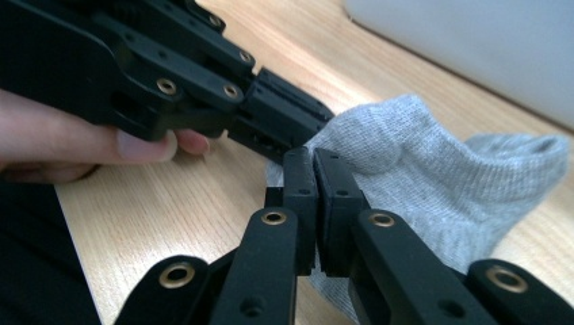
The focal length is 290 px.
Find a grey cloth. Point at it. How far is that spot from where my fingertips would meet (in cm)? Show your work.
Where the fingertips would meet: pixel (309, 185), depth ≈ 11.2 cm
Grey cloth: pixel (413, 163), depth ≈ 9.8 cm
Forward = object depth − fingertip depth = 9.8 − 11.2 = -1.4 cm
Right of the fingertips ≈ 3.4 cm
Down from the fingertips ≈ -0.8 cm
Straight-line distance = √(forward² + right² + down²) = √((-1.4)² + 3.4² + (-0.8)²) = 3.8 cm
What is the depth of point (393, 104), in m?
0.097
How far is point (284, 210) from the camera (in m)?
0.069
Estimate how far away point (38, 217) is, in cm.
15.8
